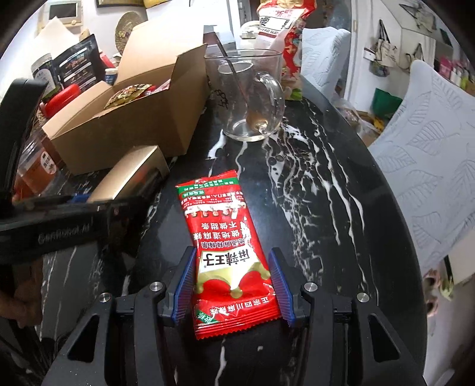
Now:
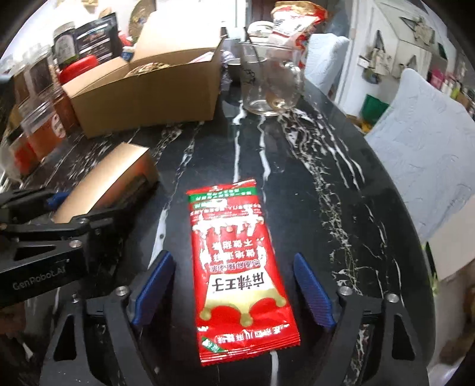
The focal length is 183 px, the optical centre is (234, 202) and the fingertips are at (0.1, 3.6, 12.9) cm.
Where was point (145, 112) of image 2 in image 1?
[123, 148]
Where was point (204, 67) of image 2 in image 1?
[165, 96]
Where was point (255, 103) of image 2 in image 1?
[239, 124]
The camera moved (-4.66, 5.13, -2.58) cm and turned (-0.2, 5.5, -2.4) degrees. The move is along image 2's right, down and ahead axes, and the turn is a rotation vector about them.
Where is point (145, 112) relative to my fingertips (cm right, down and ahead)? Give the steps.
Same point in image 1: (123, 148)
Lens distortion: too large to triangulate
Estimated depth ≈ 21.3 cm
Right of the camera ≈ -12.4 cm
Down from the camera ≈ -12.7 cm
Offset = (right, down, depth) − fingertips = (-12.4, -12.7, 21.3) − (0.1, 3.6, 12.9) = (-12.5, -16.3, 8.4) cm
Would closing now pinch that exact spot? no
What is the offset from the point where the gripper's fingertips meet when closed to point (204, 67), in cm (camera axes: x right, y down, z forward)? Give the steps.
Same point in image 1: (165, 96)
Lens distortion: too large to triangulate
Estimated depth ≈ 17.3 cm
Right of the camera ≈ -3.6 cm
Down from the camera ≈ -16.2 cm
Offset = (right, down, depth) − fingertips = (-3.6, -16.2, 17.3) − (0.1, 3.6, 12.9) = (-3.7, -19.8, 4.4) cm
Would closing now pinch that exact spot? no
